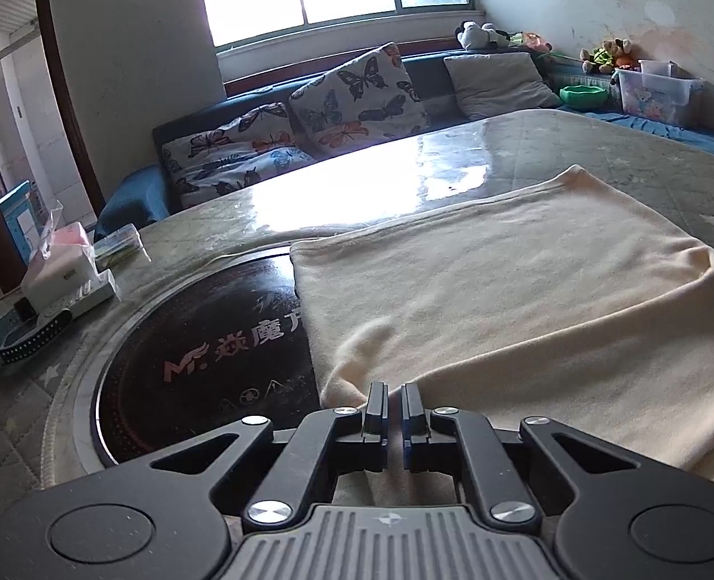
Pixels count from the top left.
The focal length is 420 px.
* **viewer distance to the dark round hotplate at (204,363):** 25 cm
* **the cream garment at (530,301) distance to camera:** 23 cm
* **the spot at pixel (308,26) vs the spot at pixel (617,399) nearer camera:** the spot at pixel (617,399)
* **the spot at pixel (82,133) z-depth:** 163 cm
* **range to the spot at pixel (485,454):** 8 cm
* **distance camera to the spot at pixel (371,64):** 183 cm
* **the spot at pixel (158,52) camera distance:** 162 cm
